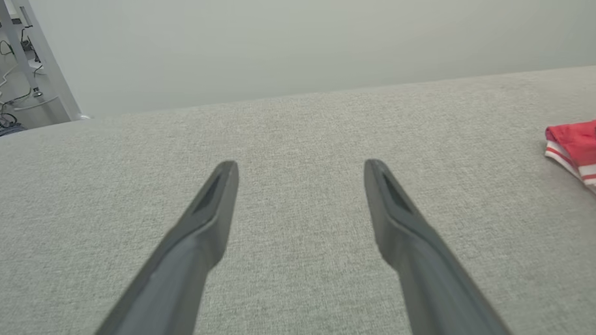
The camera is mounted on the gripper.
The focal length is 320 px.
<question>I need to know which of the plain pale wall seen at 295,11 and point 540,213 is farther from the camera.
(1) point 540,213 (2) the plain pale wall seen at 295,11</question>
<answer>2</answer>
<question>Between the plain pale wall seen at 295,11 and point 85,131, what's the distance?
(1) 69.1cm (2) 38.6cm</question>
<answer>2</answer>
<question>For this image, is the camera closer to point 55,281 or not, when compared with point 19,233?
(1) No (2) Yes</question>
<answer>2</answer>
